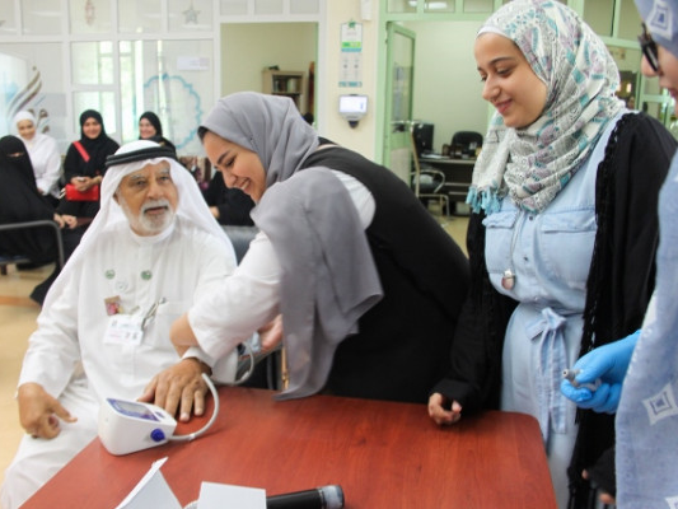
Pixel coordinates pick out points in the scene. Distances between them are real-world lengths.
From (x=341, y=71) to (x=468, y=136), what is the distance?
394 centimetres

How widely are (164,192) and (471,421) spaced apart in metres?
1.26

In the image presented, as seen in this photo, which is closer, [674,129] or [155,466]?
[155,466]

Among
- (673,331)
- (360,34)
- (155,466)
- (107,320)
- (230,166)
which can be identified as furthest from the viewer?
(360,34)

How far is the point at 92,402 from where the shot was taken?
6.45 ft

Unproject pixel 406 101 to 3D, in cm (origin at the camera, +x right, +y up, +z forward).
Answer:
(81, 184, 773)

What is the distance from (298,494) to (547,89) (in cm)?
93

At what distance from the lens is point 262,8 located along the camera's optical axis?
258 inches

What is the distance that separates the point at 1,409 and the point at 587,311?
297 cm

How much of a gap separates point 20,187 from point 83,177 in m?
1.24

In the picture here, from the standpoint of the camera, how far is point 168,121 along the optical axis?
23.0 ft

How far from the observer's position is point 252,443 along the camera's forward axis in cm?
122

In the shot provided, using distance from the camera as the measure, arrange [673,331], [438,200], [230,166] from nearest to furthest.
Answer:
1. [673,331]
2. [230,166]
3. [438,200]

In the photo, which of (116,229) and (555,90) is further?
(116,229)

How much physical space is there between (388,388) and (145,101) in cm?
632

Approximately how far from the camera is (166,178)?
2.13m

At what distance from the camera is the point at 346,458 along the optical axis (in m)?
1.16

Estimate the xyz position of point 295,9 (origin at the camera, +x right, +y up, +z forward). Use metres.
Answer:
(-0.44, 2.47, 6.46)

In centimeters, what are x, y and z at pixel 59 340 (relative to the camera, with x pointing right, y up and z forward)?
(-86, -26, 196)

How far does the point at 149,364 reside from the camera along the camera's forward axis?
195 cm

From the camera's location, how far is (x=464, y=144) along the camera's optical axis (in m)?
9.82

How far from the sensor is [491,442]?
1.23 metres
